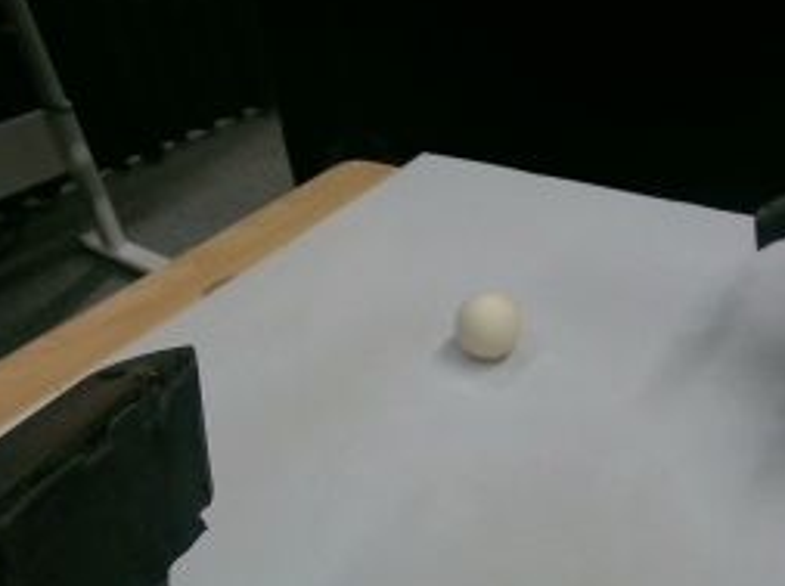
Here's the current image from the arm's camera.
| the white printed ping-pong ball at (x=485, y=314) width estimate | 37 mm. |
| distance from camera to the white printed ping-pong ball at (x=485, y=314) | 395 mm. |
